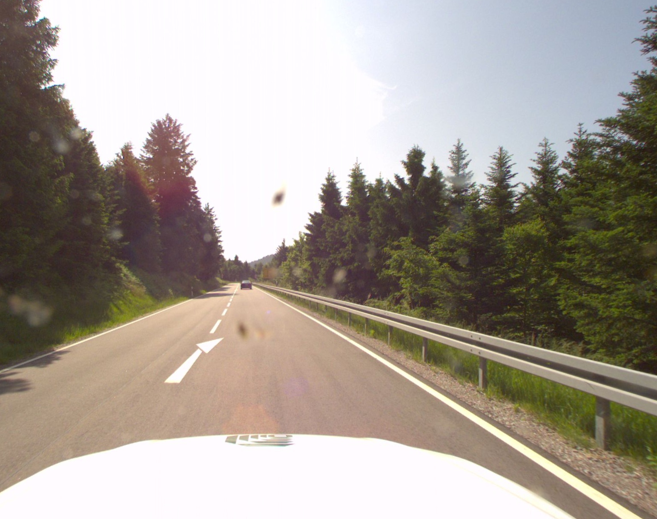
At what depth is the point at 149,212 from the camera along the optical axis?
40108 millimetres

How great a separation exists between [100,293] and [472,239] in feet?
61.2

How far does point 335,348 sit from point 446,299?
40.9ft

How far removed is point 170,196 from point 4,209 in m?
43.7

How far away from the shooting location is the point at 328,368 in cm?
712

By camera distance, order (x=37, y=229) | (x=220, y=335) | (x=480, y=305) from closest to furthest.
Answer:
(x=220, y=335) → (x=37, y=229) → (x=480, y=305)

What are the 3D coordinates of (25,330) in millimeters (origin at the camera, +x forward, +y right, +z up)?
(11157, -9307, -2129)

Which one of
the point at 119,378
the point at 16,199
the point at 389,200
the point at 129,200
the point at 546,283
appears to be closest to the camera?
the point at 119,378

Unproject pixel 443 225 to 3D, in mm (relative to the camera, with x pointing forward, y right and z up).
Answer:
(31324, 7701, 2330)

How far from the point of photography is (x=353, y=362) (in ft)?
25.1

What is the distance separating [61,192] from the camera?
14.9m

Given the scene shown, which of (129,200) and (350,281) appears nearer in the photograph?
(350,281)

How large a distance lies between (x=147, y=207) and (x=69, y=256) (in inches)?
924

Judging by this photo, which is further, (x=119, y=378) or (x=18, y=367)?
(x=18, y=367)

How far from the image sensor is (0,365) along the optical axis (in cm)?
737

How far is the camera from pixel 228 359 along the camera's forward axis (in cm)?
761

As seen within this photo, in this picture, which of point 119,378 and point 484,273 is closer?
point 119,378

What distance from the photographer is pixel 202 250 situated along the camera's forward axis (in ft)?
236

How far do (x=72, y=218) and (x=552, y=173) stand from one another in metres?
28.6

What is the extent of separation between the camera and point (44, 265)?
47.6 ft

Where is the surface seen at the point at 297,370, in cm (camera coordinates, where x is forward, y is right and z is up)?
(686, -55, -183)

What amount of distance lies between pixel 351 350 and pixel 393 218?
79.6 ft

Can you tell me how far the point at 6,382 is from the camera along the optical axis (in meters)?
5.84
